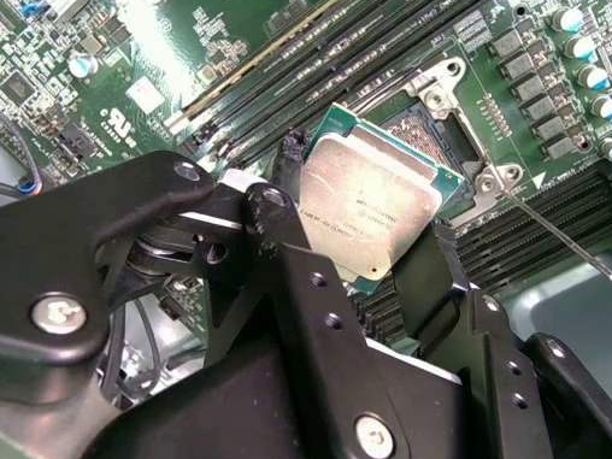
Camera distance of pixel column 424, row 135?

It's 206 mm away.

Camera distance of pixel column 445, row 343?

It's 111 mm away.

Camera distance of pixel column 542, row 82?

It's 192 mm away.

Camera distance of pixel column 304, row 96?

It's 203 mm away.

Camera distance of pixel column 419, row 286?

It's 137 mm away.

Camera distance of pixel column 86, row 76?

It's 211 mm away.

